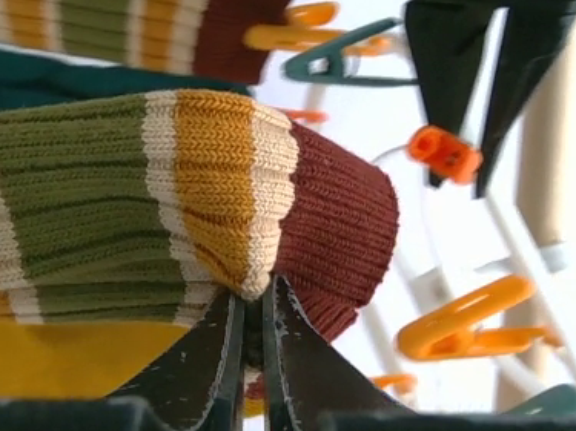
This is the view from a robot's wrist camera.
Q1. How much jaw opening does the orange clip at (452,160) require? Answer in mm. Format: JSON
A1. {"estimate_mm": 16}

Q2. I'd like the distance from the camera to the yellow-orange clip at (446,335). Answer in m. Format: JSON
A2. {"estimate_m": 0.240}

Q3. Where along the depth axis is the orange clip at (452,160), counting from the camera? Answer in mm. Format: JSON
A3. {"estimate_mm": 244}

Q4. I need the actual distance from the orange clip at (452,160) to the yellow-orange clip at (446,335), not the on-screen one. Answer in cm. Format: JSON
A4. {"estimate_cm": 7.0}

